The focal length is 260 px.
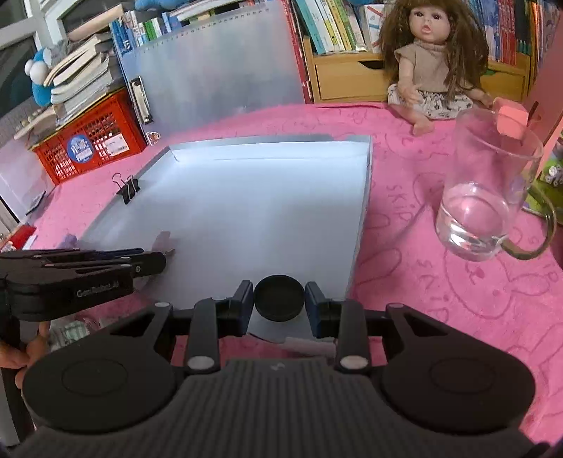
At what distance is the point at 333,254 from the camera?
0.203 metres

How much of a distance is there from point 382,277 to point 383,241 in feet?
0.114

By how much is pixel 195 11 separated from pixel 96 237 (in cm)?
42.4

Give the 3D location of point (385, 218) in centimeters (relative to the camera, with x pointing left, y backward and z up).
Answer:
(-9.6, -22.1, 0.6)

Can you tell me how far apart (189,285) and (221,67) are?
393 mm

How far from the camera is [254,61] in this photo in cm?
39.9

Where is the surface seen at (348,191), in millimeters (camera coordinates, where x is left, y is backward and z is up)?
(-69, -249, 32)

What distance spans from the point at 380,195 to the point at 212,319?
214 mm

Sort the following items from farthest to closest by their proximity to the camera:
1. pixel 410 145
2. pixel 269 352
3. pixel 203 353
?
pixel 410 145 → pixel 269 352 → pixel 203 353

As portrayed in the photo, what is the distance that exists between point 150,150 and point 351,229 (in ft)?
1.478

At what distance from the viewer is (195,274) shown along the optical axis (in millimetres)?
218

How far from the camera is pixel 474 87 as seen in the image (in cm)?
29.3

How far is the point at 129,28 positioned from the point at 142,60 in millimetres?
81

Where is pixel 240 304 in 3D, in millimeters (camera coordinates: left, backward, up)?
(15, -99, -32)

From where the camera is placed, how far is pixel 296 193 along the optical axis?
262mm

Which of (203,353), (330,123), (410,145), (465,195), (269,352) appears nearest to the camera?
(203,353)

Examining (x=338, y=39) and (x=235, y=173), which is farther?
(x=338, y=39)

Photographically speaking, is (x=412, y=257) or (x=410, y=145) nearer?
(x=412, y=257)

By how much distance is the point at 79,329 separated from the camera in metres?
0.159

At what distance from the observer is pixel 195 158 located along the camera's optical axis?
359mm

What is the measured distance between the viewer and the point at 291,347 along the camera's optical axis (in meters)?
0.138

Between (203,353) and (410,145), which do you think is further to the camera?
(410,145)

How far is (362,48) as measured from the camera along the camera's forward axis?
0.398 metres
